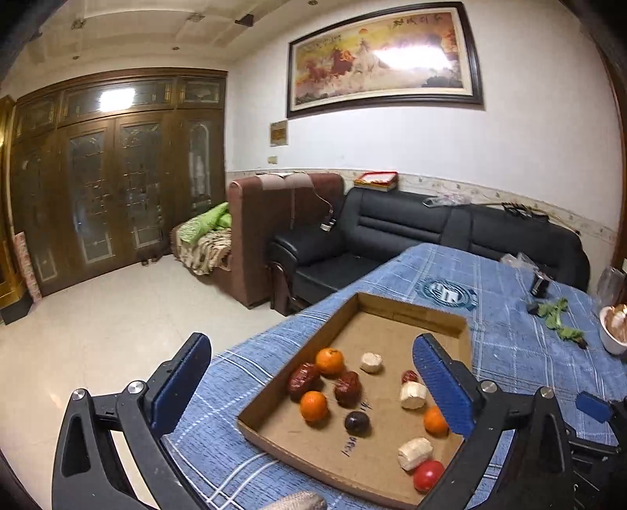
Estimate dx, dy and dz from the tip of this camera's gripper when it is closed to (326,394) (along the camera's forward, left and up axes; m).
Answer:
(0.118, -0.017, -0.115)

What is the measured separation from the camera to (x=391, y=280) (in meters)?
0.52

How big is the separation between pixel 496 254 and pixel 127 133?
149.35 inches

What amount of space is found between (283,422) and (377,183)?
5.484ft

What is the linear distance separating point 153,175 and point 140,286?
146.3 cm

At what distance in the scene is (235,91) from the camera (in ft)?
8.82

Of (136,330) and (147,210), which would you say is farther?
(147,210)

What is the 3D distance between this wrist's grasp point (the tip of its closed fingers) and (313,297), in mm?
1261

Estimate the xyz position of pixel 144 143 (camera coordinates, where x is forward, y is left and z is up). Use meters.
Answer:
(2.204, 2.121, 1.519)

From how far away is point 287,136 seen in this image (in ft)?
7.63

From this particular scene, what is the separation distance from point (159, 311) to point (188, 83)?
9.808 ft

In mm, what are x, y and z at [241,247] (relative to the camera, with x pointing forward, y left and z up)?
(1519, 456, 108)

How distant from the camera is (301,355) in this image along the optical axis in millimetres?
276

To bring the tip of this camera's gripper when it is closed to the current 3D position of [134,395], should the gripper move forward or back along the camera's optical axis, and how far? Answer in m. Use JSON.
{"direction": "back", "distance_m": 0.077}

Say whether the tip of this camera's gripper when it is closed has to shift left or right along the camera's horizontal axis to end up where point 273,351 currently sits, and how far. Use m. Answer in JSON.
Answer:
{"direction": "left", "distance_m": 0.053}

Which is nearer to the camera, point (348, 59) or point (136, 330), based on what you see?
point (136, 330)

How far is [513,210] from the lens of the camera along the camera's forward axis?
1067 mm

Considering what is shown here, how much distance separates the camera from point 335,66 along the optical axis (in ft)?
5.47

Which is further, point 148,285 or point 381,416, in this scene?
point 148,285

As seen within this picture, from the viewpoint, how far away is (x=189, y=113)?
2.51m

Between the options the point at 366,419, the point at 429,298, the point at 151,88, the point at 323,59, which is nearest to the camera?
the point at 366,419

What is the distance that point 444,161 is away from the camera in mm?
1400

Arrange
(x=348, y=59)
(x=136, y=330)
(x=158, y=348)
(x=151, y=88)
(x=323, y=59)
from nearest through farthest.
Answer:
(x=158, y=348), (x=136, y=330), (x=348, y=59), (x=323, y=59), (x=151, y=88)

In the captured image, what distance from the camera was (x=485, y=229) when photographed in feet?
3.71

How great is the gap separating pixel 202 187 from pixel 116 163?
1346 mm

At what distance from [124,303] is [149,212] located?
4.629 ft

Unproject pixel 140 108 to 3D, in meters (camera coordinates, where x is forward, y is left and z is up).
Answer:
(1.976, 2.174, 1.966)
